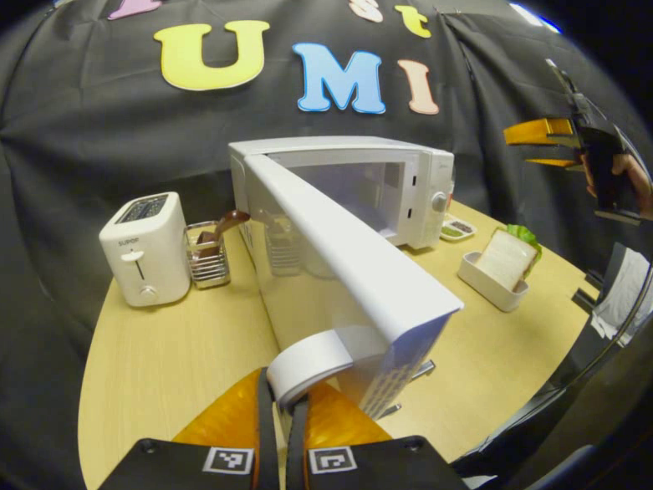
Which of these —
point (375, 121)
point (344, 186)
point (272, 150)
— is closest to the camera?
point (272, 150)

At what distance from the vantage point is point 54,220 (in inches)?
17.81

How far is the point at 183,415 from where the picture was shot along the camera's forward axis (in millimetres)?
221

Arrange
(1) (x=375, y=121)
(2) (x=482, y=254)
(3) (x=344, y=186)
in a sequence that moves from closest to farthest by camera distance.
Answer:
(2) (x=482, y=254) < (3) (x=344, y=186) < (1) (x=375, y=121)

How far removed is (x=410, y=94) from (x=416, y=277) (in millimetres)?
1127

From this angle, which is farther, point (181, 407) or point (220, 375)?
point (220, 375)

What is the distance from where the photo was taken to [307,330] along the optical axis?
0.566 ft

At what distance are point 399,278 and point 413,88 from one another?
3.775 ft

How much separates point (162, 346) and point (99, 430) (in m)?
0.187

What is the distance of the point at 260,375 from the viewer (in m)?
0.117

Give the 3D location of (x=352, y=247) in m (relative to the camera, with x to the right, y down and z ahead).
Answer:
(0.012, 0.001, 0.125)

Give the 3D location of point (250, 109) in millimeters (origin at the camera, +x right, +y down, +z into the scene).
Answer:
(-200, -452, 661)

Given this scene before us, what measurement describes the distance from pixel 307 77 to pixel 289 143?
1.586 ft

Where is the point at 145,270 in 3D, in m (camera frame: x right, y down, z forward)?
(-0.292, 0.044, 0.359)

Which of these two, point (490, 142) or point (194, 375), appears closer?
point (194, 375)

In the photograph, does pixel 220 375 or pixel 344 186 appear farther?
pixel 344 186

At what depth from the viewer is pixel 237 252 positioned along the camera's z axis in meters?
0.599

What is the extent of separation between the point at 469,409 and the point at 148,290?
21.10 inches

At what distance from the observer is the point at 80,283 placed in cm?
56.5

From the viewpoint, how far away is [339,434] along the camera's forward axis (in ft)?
0.246

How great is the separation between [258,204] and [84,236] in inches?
25.73

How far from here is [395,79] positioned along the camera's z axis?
848 millimetres

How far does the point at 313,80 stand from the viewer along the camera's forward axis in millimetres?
734
